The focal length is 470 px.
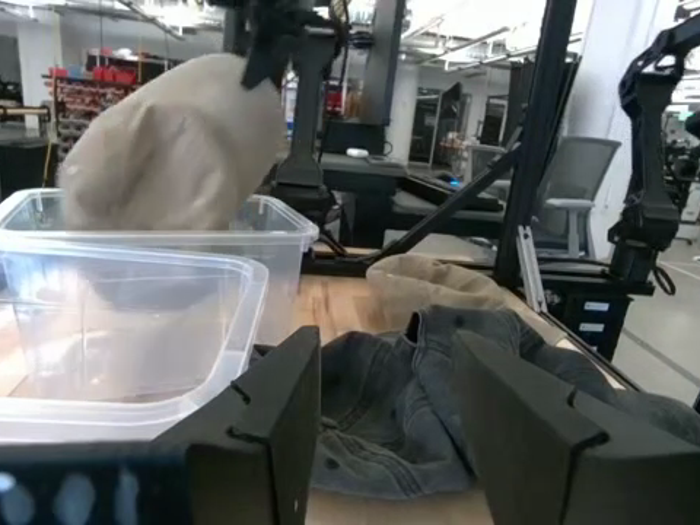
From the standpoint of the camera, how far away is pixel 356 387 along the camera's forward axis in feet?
1.176

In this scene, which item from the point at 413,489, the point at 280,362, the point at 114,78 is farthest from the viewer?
the point at 114,78

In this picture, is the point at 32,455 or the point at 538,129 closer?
the point at 32,455

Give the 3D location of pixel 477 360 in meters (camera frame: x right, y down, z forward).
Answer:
(0.024, 0.019, 0.090)

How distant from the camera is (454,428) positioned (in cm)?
31.6

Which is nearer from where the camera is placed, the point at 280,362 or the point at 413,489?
the point at 280,362

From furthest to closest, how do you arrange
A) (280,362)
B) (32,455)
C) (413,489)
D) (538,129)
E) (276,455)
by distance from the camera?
(538,129) → (413,489) → (280,362) → (276,455) → (32,455)

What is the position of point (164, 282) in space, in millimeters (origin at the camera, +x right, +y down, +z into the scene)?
(-145, 15, 367)

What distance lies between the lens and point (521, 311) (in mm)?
568

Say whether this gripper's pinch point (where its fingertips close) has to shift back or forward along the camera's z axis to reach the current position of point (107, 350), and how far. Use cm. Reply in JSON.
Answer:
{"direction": "forward", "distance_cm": 26.5}

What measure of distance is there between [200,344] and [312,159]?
37.5cm

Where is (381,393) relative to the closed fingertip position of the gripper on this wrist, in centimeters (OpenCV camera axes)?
(1.3, 7.8, 24.4)

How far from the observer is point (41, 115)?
9.622 ft

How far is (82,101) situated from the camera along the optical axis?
287.4cm

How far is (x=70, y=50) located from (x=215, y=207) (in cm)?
348.7

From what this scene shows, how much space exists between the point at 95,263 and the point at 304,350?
0.324m

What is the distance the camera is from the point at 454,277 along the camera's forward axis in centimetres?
59.6

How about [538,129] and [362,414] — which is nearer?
[362,414]

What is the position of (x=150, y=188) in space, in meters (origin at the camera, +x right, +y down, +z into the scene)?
(-0.183, -0.068, 0.433)

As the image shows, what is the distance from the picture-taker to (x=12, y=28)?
10.267ft

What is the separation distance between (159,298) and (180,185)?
11.7 cm

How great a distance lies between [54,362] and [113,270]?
0.091 m

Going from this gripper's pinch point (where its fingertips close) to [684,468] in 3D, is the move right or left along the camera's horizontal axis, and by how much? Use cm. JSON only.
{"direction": "right", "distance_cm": 2.1}

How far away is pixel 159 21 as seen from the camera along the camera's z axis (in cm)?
306.4

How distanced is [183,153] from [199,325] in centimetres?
15.9

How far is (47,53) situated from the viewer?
3146mm

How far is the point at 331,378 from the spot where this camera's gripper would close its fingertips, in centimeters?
26.4
